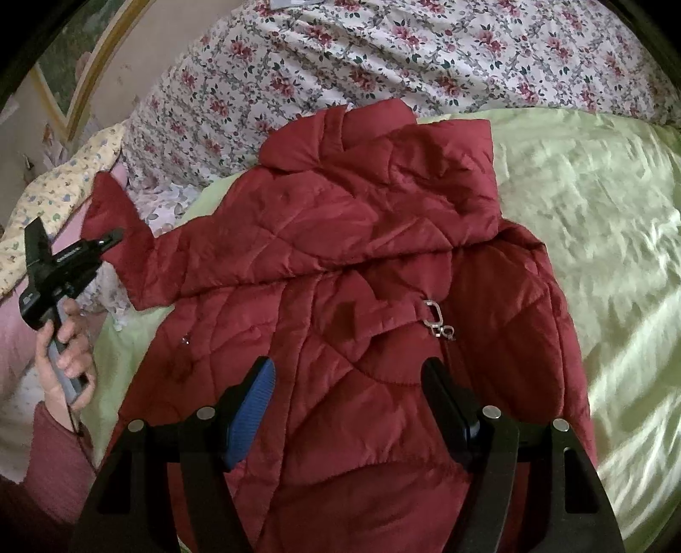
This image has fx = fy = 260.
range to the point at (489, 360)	136 millimeters
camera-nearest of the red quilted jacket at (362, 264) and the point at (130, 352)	the red quilted jacket at (362, 264)
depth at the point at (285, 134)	374 millimeters
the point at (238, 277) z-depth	281 millimeters
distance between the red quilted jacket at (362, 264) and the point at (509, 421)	195 millimeters
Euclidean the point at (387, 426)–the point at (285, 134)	432 millimeters
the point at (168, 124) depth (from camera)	419 millimeters
